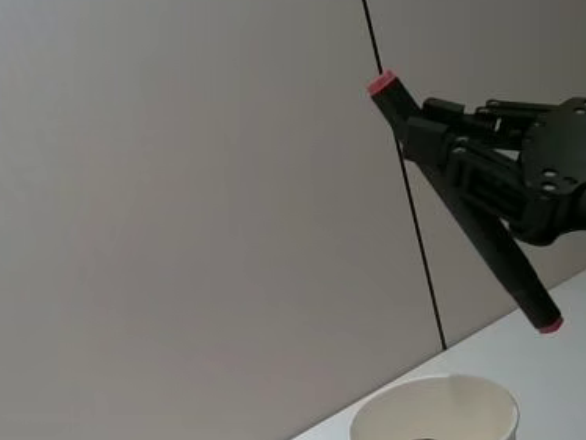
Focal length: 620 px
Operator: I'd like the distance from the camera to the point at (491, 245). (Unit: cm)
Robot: 29.3 centimeters.
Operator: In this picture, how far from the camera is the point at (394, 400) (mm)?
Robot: 362 millimeters.
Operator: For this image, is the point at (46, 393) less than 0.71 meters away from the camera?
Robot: Yes.
